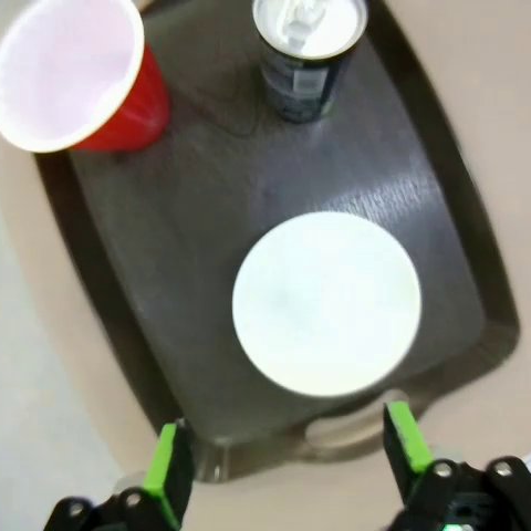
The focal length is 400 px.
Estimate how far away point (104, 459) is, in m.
0.317
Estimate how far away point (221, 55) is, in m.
0.271
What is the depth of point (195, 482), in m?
0.315
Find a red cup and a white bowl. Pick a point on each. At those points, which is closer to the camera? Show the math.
Red cup: pixel (74, 77), depth: about 21.0 cm
White bowl: pixel (325, 302), depth: about 23.7 cm
Depths: 21.0 < 23.7
Answer: red cup
